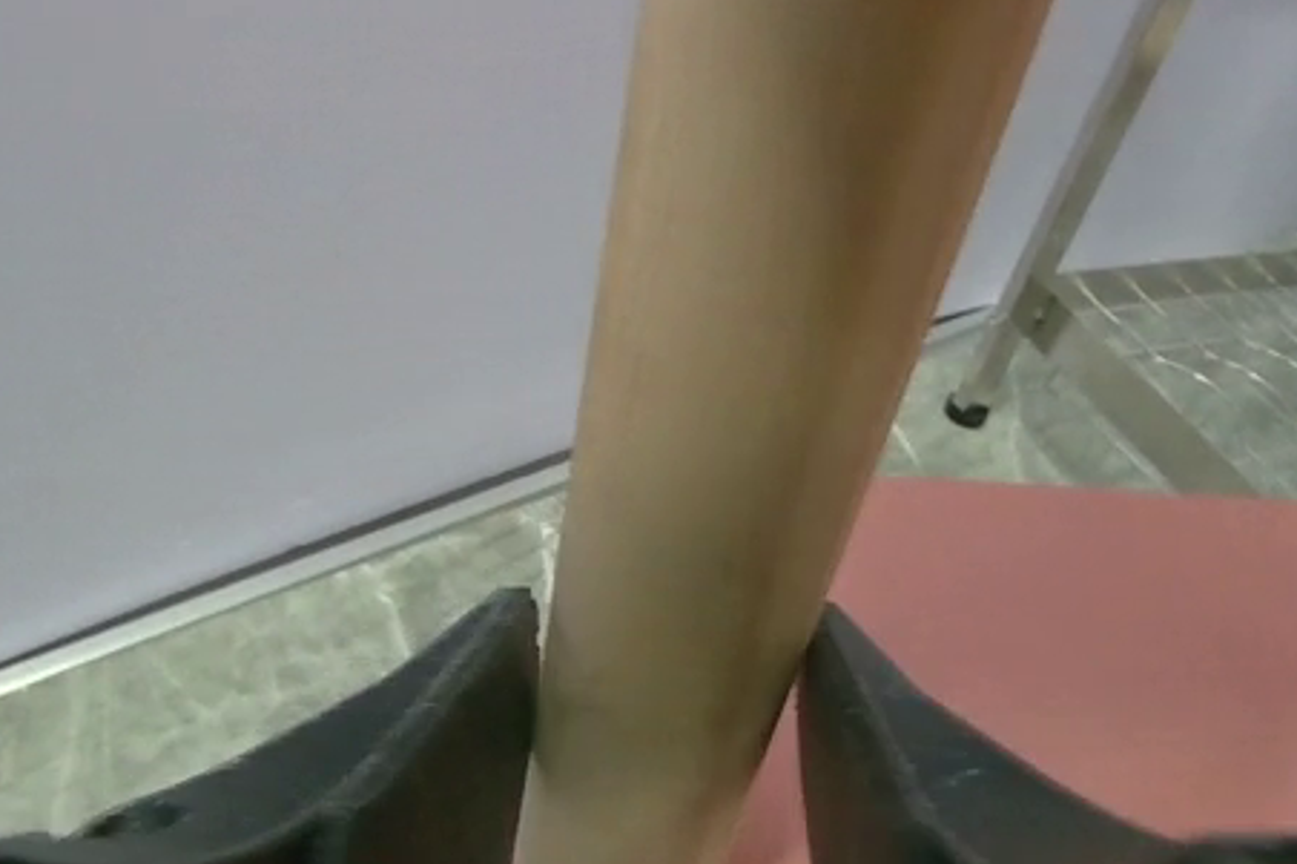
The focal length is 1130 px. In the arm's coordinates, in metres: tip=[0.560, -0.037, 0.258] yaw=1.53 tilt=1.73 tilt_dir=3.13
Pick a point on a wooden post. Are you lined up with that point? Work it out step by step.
Wooden post: at (747, 363)
Where the gripper would land, going straight down: (626, 807)
Offset right in the image ≈ -0.001 m
Offset up in the image ≈ -0.025 m (as if seen from straight overhead; perspective puts the point's pixel above the landing spot)
Image right, in the arm's axes = (cos(yaw), sin(yaw)) = (cos(1.53), sin(1.53)) = (0.041, 0.999)
Image up, in the arm's axes = (-sin(yaw), cos(yaw)) = (-0.999, 0.041)
Move = offset right · image right + offset up · image up = -0.001 · (0.041, 0.999) + (-0.025) · (-0.999, 0.041) = (0.025, -0.002) m
Target = tip + move = (0.560, -0.037) + (0.025, -0.002) = (0.585, -0.039) m
Length of the move = √(0.025² + (-0.002)²) = 0.025 m
Lined up (within 0.02 m)? 0.025 ≥ 0.02, so no
